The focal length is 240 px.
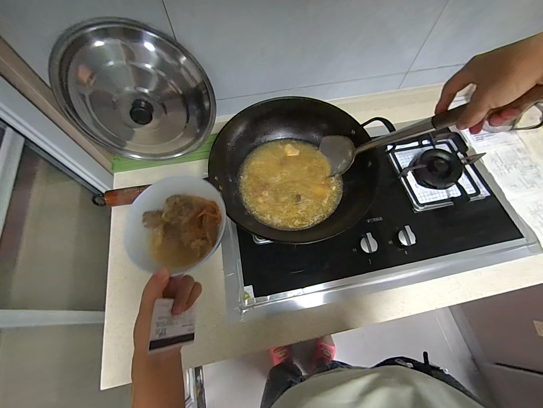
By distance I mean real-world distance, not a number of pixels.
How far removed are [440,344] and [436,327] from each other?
71 millimetres

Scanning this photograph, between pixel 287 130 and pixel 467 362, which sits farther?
pixel 467 362

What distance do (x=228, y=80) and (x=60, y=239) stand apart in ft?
1.736

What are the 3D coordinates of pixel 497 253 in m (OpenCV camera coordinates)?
(0.563, 0.123, 0.611)

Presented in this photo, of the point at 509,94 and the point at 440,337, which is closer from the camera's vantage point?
the point at 509,94

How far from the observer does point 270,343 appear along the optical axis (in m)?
0.513

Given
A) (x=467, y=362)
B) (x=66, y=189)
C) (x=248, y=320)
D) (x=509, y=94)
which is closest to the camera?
(x=509, y=94)

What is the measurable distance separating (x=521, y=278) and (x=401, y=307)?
304 mm

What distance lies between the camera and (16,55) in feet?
1.544

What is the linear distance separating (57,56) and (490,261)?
1063mm

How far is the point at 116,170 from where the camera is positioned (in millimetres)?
712

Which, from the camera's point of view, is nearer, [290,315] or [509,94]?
[509,94]

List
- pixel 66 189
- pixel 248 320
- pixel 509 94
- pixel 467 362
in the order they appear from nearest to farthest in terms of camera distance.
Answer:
1. pixel 509 94
2. pixel 248 320
3. pixel 66 189
4. pixel 467 362

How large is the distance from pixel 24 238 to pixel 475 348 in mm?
1674

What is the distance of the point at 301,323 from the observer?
1.748ft

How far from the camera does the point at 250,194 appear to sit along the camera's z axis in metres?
0.563

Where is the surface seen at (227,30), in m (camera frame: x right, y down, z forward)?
(-0.093, -0.362, 0.512)

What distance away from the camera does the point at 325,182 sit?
1.894 feet

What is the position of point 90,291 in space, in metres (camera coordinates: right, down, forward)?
(-0.448, 0.215, 0.606)

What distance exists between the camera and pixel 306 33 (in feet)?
1.845

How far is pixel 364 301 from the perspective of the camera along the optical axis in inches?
21.59

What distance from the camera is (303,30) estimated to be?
1.821 ft

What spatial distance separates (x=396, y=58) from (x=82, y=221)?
3.059 feet
